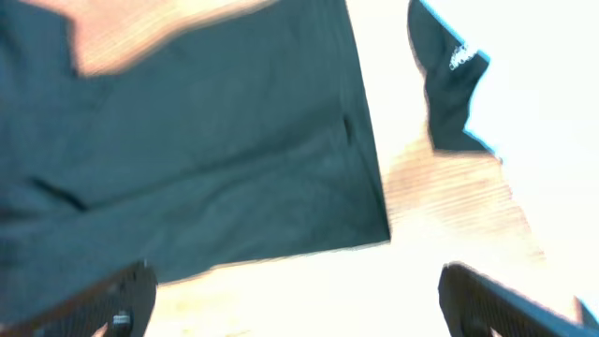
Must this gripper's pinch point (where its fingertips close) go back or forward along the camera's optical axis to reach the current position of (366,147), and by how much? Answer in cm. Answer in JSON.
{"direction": "forward", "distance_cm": 24.2}

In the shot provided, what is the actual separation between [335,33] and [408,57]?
81 mm

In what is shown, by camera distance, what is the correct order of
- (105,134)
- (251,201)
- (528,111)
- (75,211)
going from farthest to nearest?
(75,211) > (105,134) > (251,201) > (528,111)

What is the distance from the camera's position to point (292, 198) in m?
0.36

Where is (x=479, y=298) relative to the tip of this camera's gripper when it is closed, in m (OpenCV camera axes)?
(0.045, -0.003, -0.021)

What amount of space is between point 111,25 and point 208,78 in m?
0.15

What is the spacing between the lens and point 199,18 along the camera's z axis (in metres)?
0.36

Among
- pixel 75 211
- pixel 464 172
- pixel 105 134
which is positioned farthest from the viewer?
pixel 75 211

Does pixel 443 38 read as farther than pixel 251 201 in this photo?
No

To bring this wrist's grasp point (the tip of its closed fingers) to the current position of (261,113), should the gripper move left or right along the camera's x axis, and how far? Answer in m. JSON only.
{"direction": "left", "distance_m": 0.041}

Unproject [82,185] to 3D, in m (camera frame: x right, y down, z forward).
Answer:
(-0.308, 0.027, 0.434)

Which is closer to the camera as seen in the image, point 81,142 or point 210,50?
point 210,50

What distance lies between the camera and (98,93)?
40.6cm

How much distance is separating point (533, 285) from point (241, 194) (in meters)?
0.34

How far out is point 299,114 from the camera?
34.8cm

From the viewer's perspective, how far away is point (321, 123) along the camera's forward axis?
0.34 metres

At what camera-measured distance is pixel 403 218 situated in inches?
13.32

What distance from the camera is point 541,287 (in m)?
0.32

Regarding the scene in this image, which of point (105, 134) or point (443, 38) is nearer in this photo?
point (443, 38)

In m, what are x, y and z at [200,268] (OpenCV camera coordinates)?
(-0.129, 0.136, 0.408)

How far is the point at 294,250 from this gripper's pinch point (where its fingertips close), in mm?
287

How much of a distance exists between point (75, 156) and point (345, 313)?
0.43 m

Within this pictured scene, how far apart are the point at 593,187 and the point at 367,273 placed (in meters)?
0.23

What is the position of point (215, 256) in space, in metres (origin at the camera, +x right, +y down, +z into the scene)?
(-0.107, 0.119, 0.400)

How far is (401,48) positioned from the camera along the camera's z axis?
0.31 meters

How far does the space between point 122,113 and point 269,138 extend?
20.8 cm

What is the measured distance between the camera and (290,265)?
378 mm
